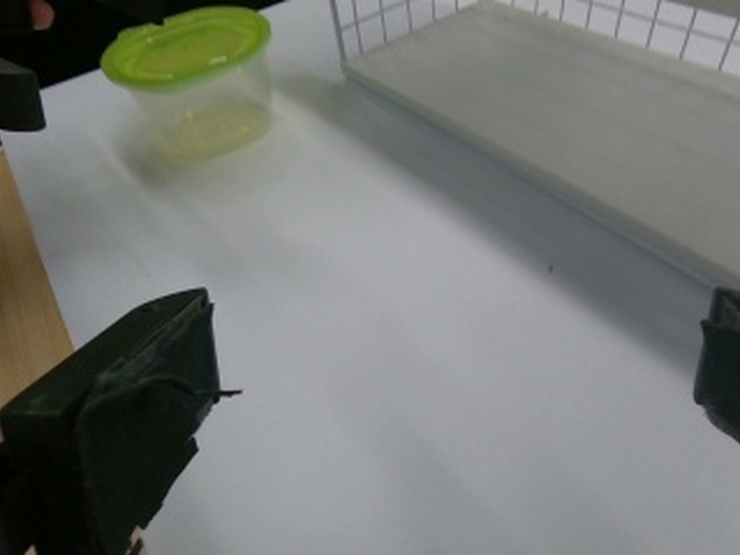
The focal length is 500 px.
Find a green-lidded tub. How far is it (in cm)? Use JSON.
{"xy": [190, 72], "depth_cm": 28.8}
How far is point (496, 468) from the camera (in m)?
0.185
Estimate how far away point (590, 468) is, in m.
0.182
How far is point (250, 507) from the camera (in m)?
0.185
